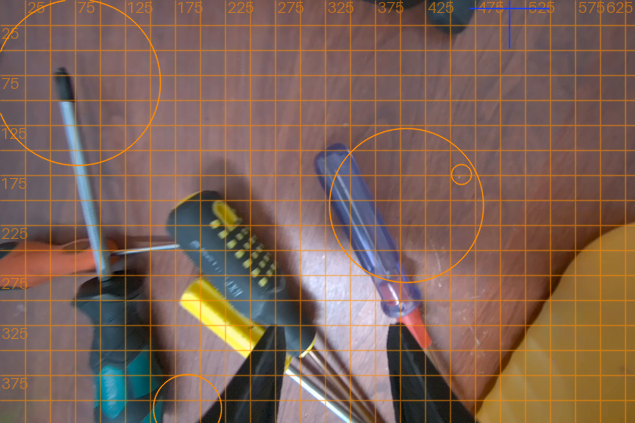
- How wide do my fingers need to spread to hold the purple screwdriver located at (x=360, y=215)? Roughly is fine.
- 19 mm
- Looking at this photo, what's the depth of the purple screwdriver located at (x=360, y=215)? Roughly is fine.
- 114 mm
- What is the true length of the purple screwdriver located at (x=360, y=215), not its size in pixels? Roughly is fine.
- 108 mm
